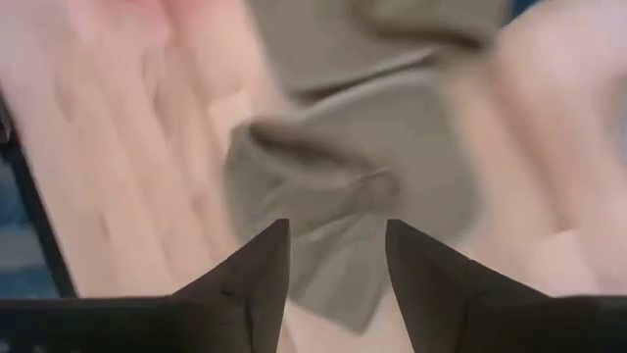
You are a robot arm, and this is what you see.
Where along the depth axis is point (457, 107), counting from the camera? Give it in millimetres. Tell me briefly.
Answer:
Its depth is about 290 millimetres.
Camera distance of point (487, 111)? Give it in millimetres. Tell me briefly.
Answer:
287 millimetres.
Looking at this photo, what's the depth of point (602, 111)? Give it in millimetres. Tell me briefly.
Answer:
Approximately 278 millimetres.
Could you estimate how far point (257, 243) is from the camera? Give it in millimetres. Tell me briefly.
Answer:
I'd say 82 millimetres.
